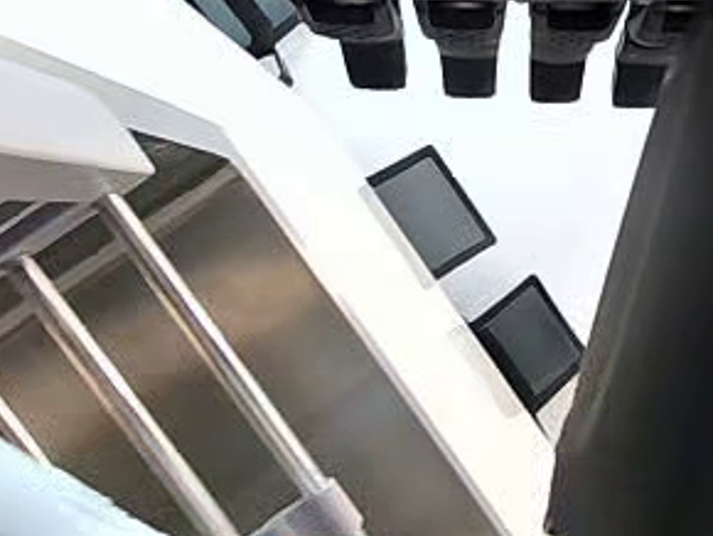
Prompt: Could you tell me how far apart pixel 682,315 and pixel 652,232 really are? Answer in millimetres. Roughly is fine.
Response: 7mm

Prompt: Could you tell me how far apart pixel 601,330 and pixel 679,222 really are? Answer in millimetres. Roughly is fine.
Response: 17mm

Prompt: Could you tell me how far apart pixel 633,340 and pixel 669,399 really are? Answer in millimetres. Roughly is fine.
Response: 5mm

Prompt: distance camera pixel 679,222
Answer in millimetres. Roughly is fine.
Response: 47mm

